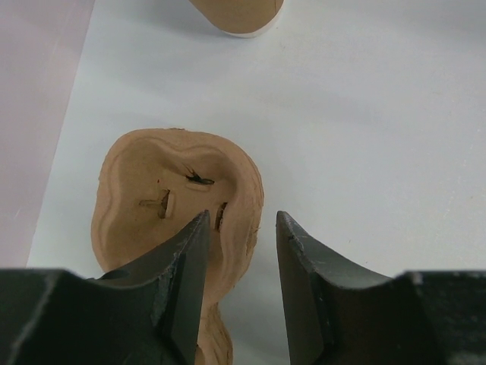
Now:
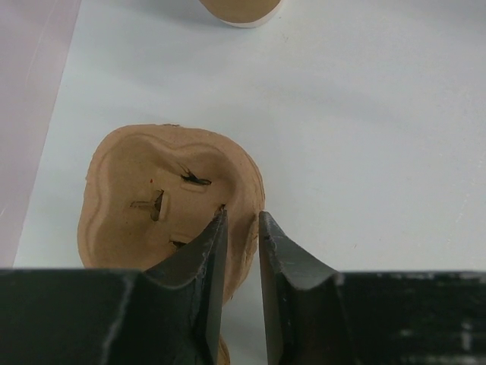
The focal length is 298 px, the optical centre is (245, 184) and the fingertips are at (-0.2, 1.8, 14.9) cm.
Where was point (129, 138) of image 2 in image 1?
[138, 141]
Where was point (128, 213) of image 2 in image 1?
[137, 211]
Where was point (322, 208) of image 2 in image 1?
[318, 206]
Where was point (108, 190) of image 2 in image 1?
[119, 189]
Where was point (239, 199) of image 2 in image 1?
[240, 197]
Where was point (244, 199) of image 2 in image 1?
[244, 197]
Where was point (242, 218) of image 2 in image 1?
[243, 214]
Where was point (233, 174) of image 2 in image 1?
[234, 174]
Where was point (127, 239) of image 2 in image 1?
[136, 236]
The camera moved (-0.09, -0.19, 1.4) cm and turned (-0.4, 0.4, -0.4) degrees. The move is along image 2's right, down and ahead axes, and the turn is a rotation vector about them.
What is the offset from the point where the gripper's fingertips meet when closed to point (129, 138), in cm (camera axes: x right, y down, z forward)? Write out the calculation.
Same point in image 1: (138, 141)
Lens distortion: small
Without the rotation = (138, 141) rotated by (0.4, -0.4, 0.4) degrees = (136, 138)
Shift in x = 136 - 129 = 7 px, too small to triangulate
Depth ≈ 16.2 cm
Right of the camera = (x - centre x) · depth / focal length = (129 - 245) · 16.2 / 298 = -6.3 cm
Down from the camera = (y - centre y) · depth / focal length = (138 - 184) · 16.2 / 298 = -2.5 cm
Offset = (right, down, depth) - fingertips = (-6.3, -2.5, 16.2) - (-0.2, 1.8, 14.9) = (-6.1, -4.3, 1.3) cm
Is that point where the fingertips would close? no
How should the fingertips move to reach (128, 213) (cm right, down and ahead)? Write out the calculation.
Same point in image 1: (137, 211)
Lens distortion: small
Without the rotation = (137, 211) rotated by (0.4, -0.4, 0.4) degrees = (135, 208)
Shift in x = 135 - 128 = 7 px, too small to triangulate
Depth ≈ 17.9 cm
Right of the camera = (x - centre x) · depth / focal length = (128 - 245) · 17.9 / 298 = -7.0 cm
Down from the camera = (y - centre y) · depth / focal length = (213 - 184) · 17.9 / 298 = 1.7 cm
Offset = (right, down, depth) - fingertips = (-7.0, 1.7, 17.9) - (-0.2, 1.8, 14.9) = (-6.8, -0.1, 3.0) cm
Is that point where the fingertips would close? no
